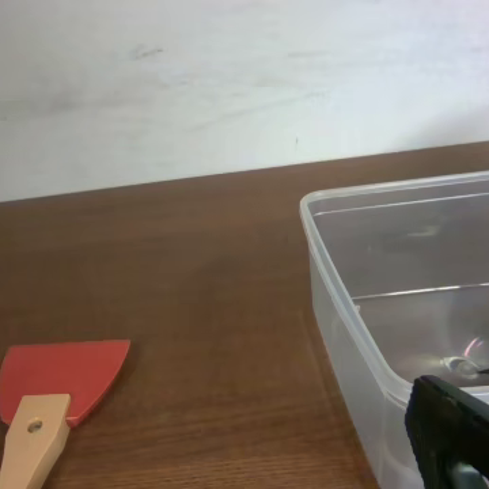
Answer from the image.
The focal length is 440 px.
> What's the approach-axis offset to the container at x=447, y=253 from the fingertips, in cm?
23.8 cm
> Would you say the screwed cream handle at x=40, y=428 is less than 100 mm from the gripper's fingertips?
no
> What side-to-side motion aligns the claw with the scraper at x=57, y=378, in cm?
left by 10.2 cm
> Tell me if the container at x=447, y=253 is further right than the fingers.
yes
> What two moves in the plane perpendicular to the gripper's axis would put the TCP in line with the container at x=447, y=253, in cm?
right by 19.3 cm / down by 8.5 cm
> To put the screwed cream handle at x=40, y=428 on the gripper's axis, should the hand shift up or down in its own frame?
down
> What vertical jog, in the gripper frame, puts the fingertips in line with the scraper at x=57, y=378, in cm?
down by 14.8 cm
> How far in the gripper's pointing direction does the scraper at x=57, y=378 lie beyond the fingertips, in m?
0.166 m
